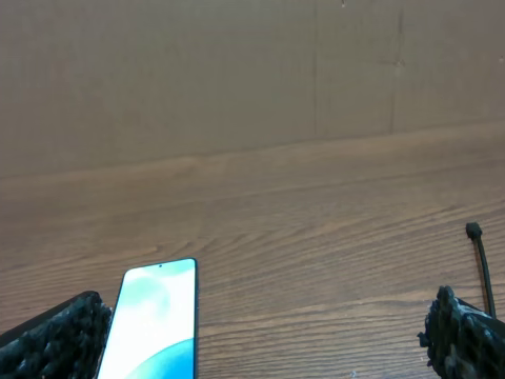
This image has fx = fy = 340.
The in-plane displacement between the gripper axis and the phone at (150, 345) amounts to 9.8 centimeters to the left and 16.3 centimeters down.
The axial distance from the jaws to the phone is 12.2 centimeters.
